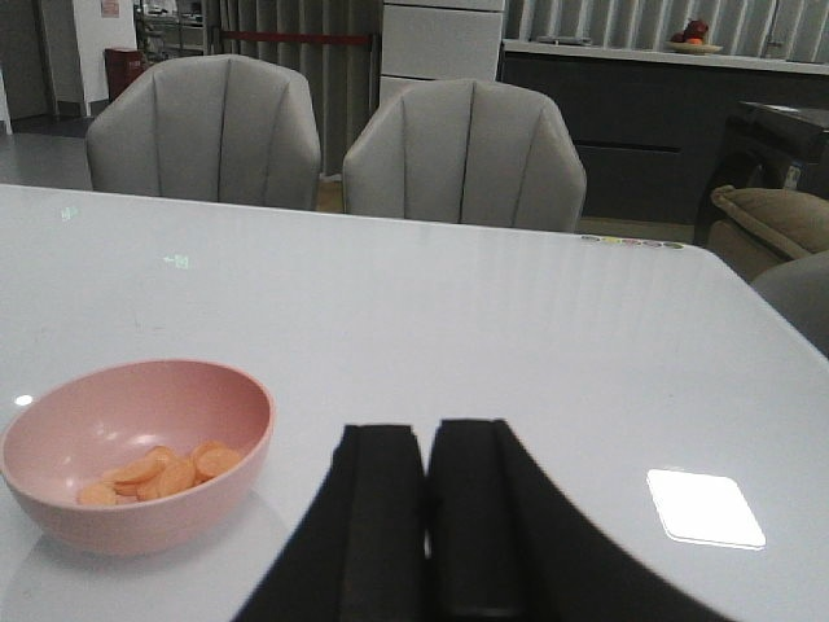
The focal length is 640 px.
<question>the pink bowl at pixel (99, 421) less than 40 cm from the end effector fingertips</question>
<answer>yep</answer>
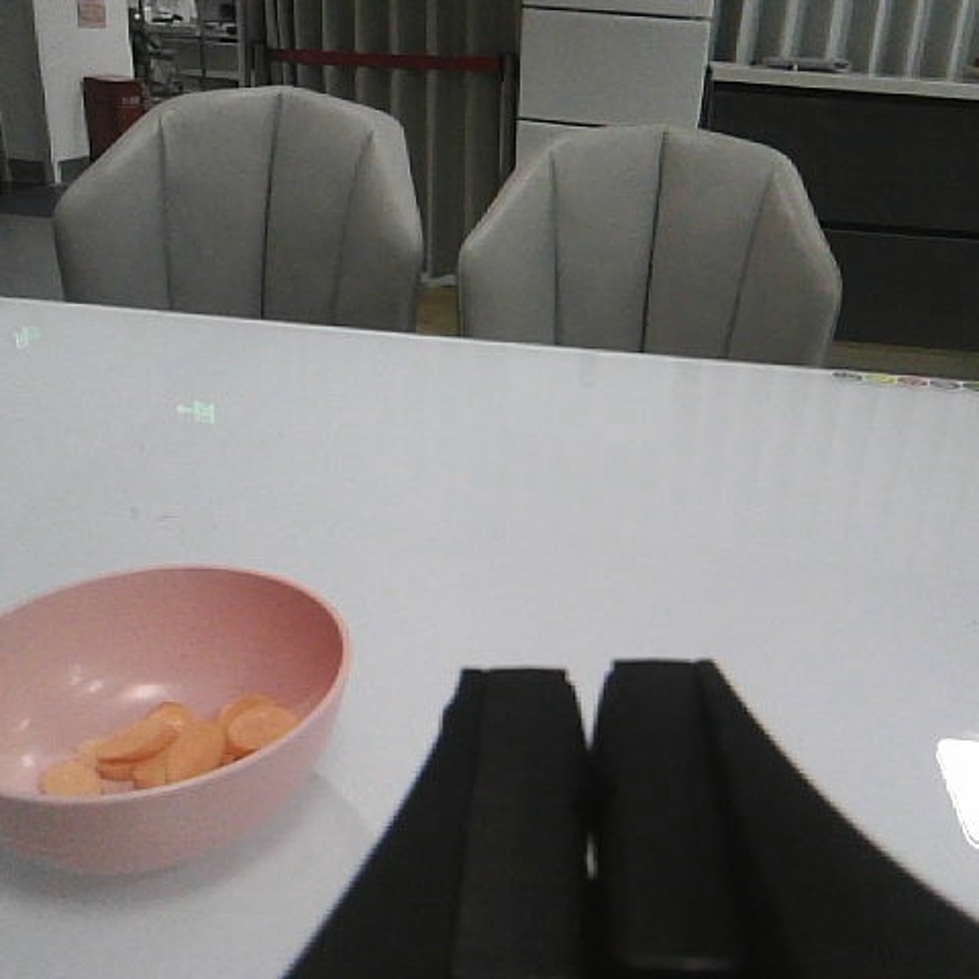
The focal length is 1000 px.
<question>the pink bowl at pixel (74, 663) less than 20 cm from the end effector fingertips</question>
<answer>nope</answer>
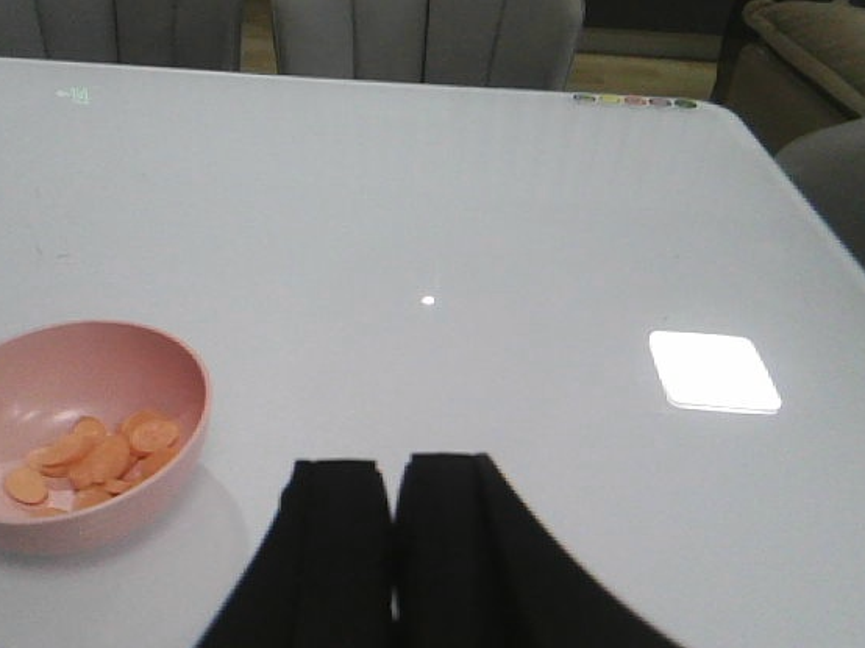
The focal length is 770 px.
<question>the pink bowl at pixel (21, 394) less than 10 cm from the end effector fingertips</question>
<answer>nope</answer>
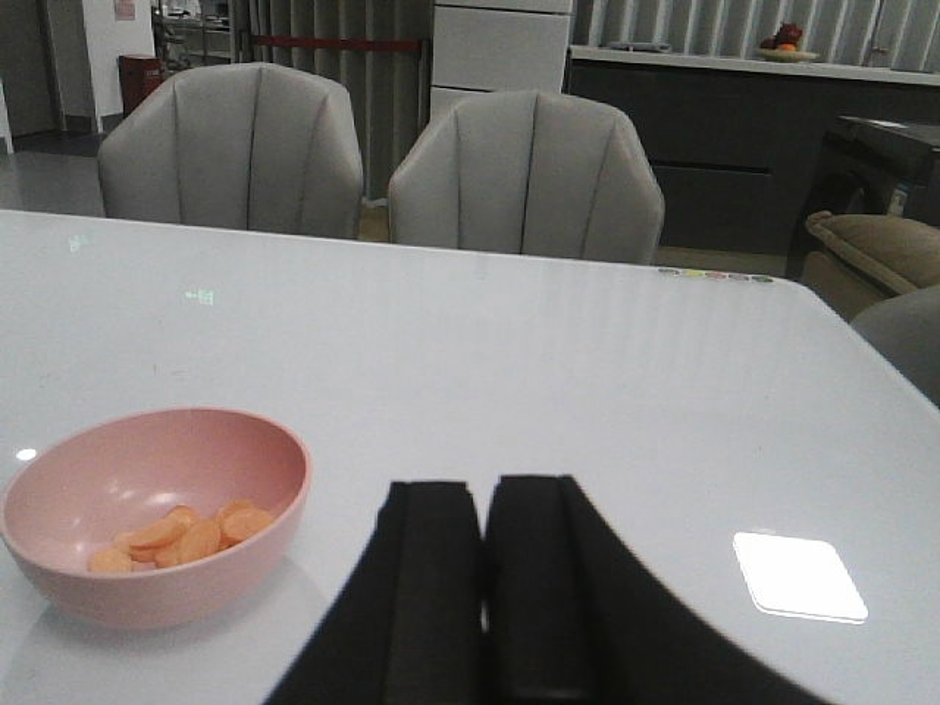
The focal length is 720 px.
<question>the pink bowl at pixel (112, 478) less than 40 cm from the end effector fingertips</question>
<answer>yep</answer>
